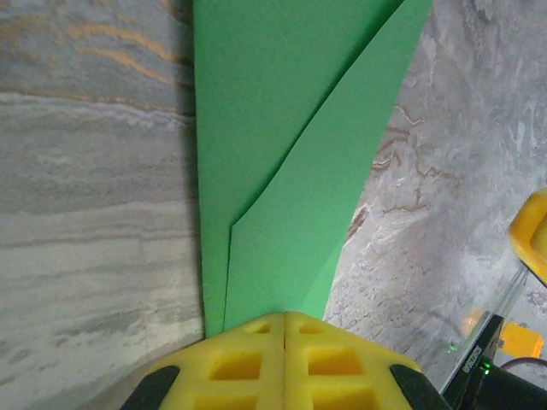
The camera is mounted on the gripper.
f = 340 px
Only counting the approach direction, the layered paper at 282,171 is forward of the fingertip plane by 7 millimetres.
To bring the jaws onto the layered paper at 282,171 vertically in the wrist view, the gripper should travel 45 millimetres up.
